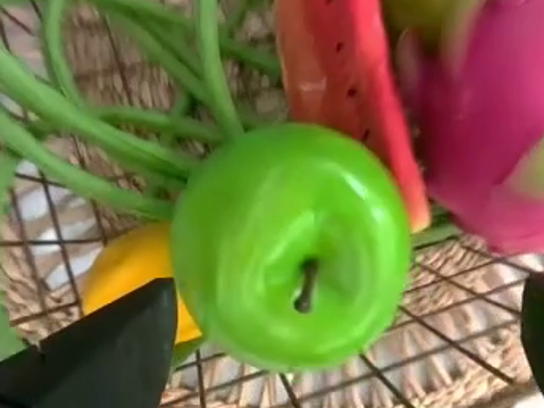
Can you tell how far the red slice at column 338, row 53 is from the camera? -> approx. 18.8 cm
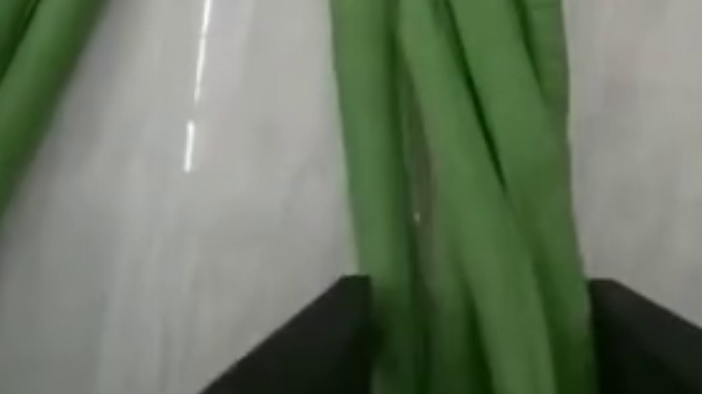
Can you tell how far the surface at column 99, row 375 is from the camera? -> approx. 11.9 cm
